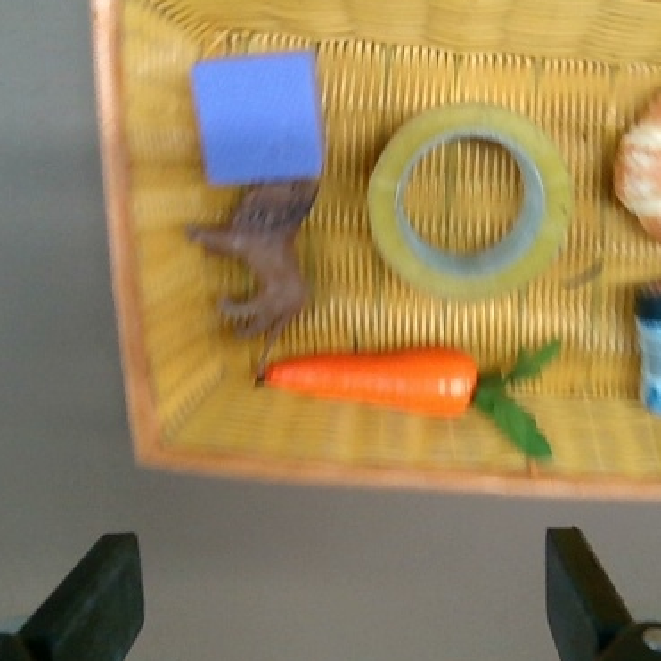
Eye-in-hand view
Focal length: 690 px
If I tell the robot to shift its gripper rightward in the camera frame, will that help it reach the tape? yes
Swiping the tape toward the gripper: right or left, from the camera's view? left
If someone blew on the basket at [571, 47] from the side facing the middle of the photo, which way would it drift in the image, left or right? right
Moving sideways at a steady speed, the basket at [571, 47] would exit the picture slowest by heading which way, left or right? left
